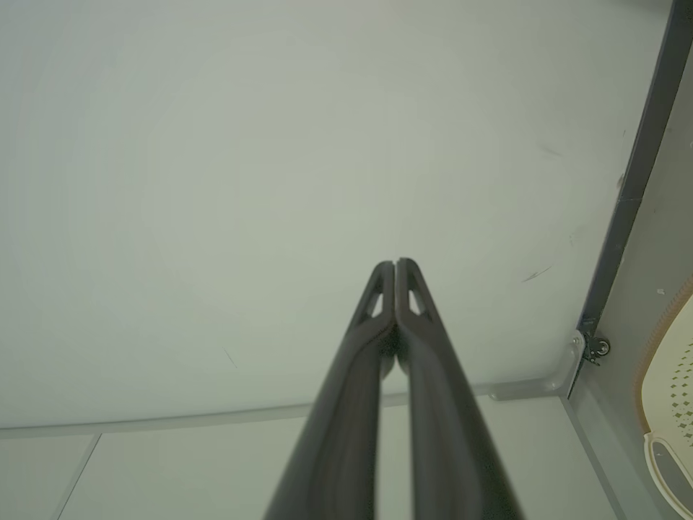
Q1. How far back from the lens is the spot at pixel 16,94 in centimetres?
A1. about 47.8 cm

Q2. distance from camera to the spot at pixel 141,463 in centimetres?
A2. about 84.5 cm

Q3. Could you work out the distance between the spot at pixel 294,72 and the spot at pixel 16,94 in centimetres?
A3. about 36.5 cm

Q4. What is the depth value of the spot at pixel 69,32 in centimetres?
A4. about 43.4 cm

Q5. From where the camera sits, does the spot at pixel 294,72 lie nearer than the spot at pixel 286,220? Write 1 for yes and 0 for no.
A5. 1

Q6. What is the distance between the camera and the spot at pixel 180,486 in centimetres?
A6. about 79.1 cm

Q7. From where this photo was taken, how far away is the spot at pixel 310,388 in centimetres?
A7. about 86.8 cm

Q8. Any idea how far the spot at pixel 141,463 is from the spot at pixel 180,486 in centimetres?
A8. about 12.6 cm

